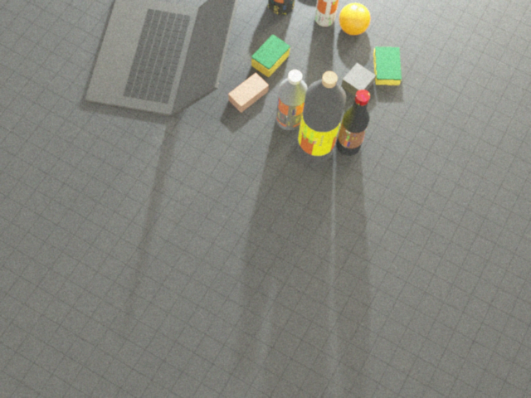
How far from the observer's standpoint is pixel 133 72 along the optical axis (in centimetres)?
196.5

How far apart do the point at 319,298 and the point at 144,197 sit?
0.465 metres

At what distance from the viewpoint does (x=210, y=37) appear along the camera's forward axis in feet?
6.242

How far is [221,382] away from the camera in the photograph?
168.5 cm

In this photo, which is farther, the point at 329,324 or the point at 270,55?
the point at 270,55

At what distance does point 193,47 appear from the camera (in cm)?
196.8

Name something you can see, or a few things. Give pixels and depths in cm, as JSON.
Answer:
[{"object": "block", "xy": [248, 92], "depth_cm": 193.5}, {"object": "bottle", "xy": [291, 101], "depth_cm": 180.8}]

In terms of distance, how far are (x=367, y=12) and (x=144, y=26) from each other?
565 mm

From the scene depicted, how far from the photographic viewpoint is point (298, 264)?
1796 mm

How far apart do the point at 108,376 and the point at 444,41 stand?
117.7 cm

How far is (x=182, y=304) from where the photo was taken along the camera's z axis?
1749 mm

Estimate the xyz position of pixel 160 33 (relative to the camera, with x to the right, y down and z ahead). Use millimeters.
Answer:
(-266, -420, 2014)

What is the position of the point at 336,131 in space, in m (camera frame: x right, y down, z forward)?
(0.160, -0.152, 1.788)

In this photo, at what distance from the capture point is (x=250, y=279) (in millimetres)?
1779

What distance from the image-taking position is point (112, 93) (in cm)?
194.0

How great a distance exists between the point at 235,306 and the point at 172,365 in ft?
0.611

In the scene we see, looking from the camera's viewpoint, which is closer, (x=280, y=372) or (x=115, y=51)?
(x=280, y=372)

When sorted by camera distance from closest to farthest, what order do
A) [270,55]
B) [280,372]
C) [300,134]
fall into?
[280,372] < [300,134] < [270,55]
